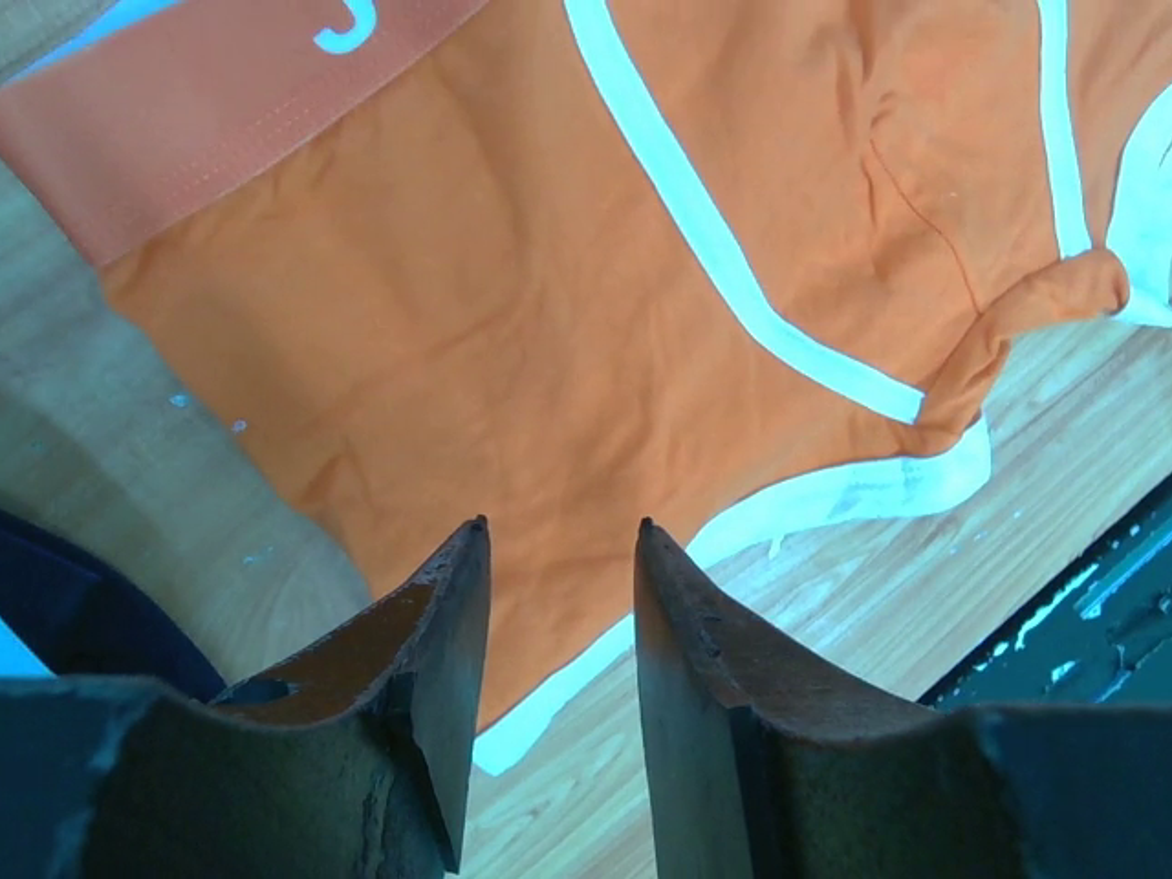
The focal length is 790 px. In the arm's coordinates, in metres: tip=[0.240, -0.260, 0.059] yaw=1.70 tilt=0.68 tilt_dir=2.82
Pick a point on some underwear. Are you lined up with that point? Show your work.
Underwear: at (579, 266)
Spot straight below the gripper: (493, 461)
Error right in the image ≈ 0.020 m
Error up in the image ≈ 0.047 m
Image right, in the arm's axes = (cos(yaw), sin(yaw)) = (cos(1.70), sin(1.70)) = (-0.129, 0.992)
Image up, in the arm's axes = (-sin(yaw), cos(yaw)) = (-0.992, -0.129)
Move = error right * image right + error up * image up = 0.020 * (-0.129, 0.992) + 0.047 * (-0.992, -0.129) = (-0.049, 0.014) m
Goal = tip + move = (0.240, -0.260) + (-0.049, 0.014) = (0.191, -0.246) m
Length of the move = sqrt((-0.049)^2 + 0.014^2) = 0.051 m
Lined up (within 0.02 m)? 0.051 >= 0.02, so no
